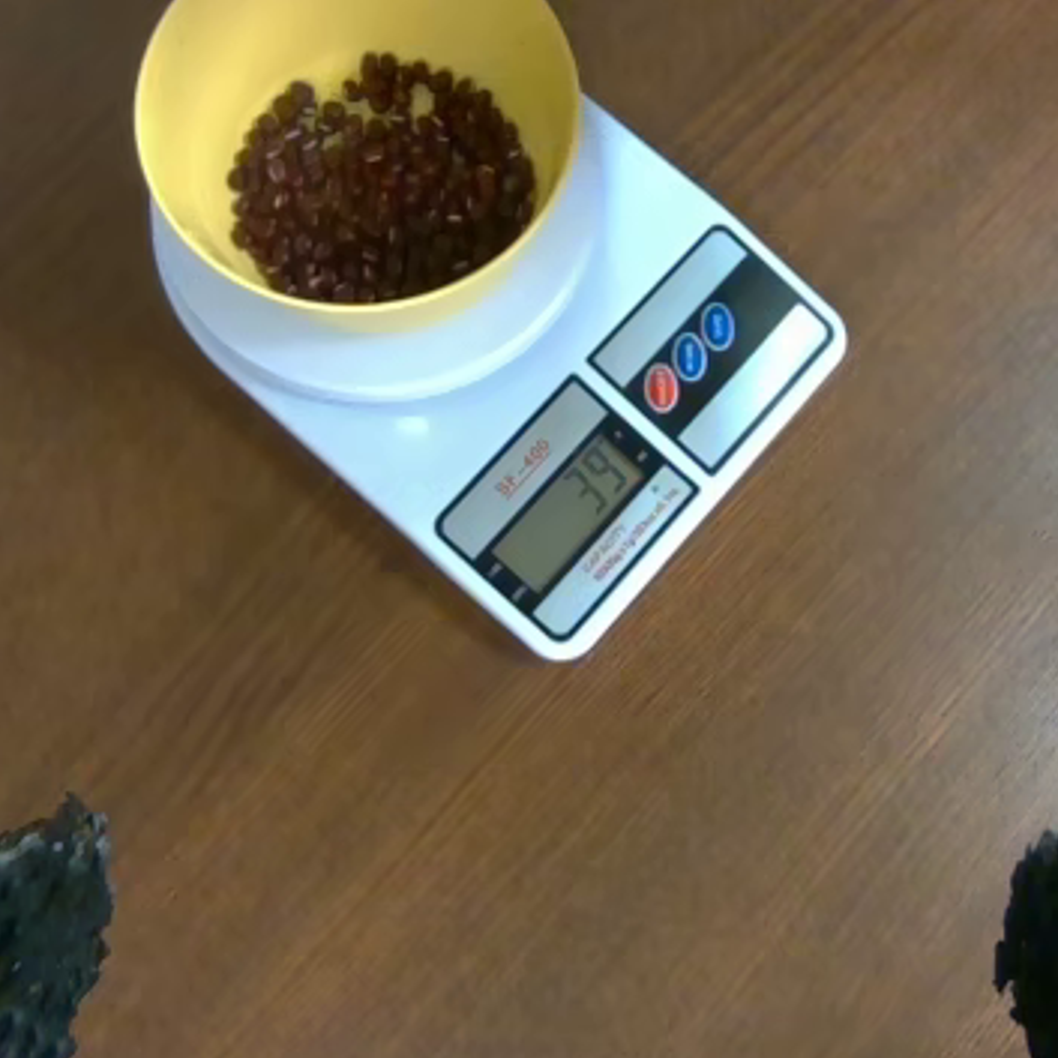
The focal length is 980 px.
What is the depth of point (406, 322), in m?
0.271
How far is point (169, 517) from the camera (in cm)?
32.1
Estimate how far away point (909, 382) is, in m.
0.343
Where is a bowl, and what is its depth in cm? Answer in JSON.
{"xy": [235, 43], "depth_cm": 28.3}
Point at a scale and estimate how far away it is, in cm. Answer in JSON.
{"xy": [549, 427], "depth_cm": 31.1}
